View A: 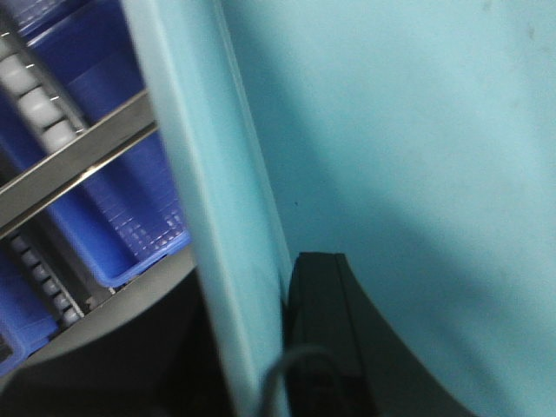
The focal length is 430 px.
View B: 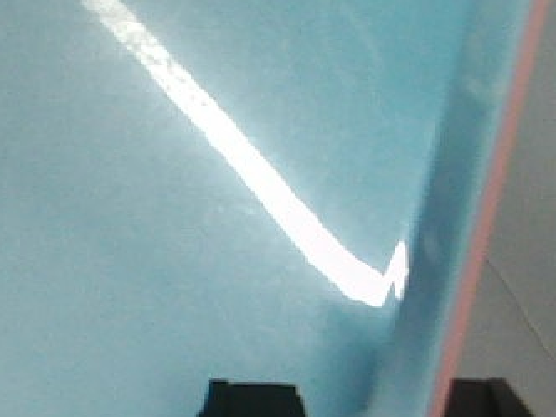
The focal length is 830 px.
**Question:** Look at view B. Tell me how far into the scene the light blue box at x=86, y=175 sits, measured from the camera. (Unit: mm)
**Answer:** Depth: 186mm.

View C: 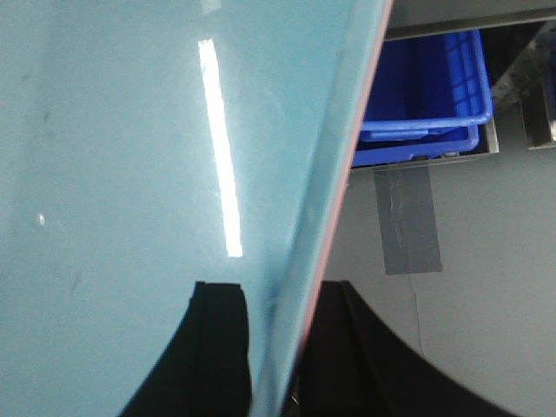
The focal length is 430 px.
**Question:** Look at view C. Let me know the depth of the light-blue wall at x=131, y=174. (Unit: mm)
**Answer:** Looks like 187mm.

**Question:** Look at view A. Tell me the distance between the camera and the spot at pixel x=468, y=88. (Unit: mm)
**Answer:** The spot at pixel x=468, y=88 sits about 157mm away.

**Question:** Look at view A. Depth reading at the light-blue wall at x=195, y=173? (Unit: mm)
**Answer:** The light-blue wall at x=195, y=173 sits about 75mm away.

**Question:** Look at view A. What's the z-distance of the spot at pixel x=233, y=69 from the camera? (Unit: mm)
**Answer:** 147mm, roughly.

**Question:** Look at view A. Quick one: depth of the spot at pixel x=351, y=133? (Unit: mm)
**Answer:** Roughly 154mm.

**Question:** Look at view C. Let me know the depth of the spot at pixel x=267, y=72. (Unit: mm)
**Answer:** Depth: 184mm.

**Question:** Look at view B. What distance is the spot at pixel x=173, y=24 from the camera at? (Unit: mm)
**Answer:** Approximately 178mm.

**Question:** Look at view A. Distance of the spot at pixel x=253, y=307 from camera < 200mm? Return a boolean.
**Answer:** True

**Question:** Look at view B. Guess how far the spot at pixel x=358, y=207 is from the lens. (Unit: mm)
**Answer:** 171mm from the camera.

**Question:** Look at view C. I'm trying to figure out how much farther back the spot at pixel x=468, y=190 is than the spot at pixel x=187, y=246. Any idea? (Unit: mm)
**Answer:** About 892mm further away.

